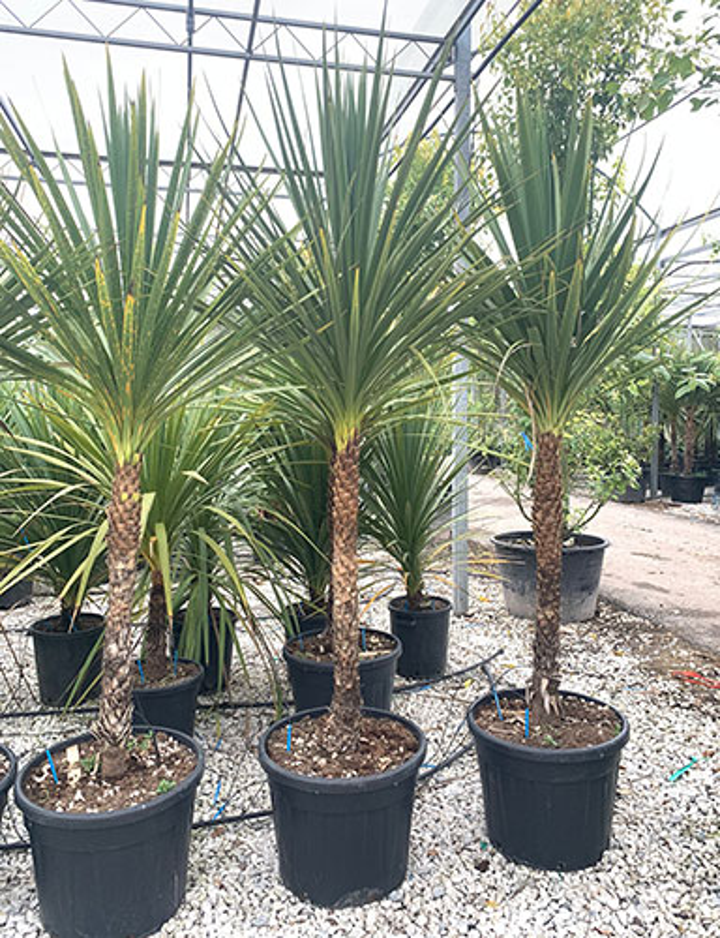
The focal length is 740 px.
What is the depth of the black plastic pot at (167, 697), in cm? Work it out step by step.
Edge pixels: (183, 659), (184, 733)
Physical size ≈ 20.1 cm
Size in pixels = sqrt((184 - 183)^2 + (733 - 659)^2) = 74 px
Distance from the camera = focal length * physical size / size in pixels = 740 * 20.1 / 74 = 201.0 cm
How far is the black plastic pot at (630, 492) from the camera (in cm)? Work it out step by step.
Edge pixels: (618, 496), (645, 496)
Physical size ≈ 27.2 cm
Size in pixels = 645 - 618 = 27 px
Distance from the camera = focal length * physical size / size in pixels = 740 * 27.2 / 27 = 745.5 cm
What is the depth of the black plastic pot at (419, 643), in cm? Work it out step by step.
Edge pixels: (423, 596), (422, 680)
Physical size ≈ 31.0 cm
Size in pixels = sqrt((423 - 422)^2 + (680 - 596)^2) = 84 px
Distance from the camera = focal length * physical size / size in pixels = 740 * 31.0 / 84 = 273.1 cm
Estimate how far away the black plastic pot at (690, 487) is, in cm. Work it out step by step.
Edge pixels: (670, 489), (705, 489)
Physical size ≈ 33.8 cm
Size in pixels = 705 - 670 = 35 px
Distance from the camera = focal length * physical size / size in pixels = 740 * 33.8 / 35 = 714.6 cm
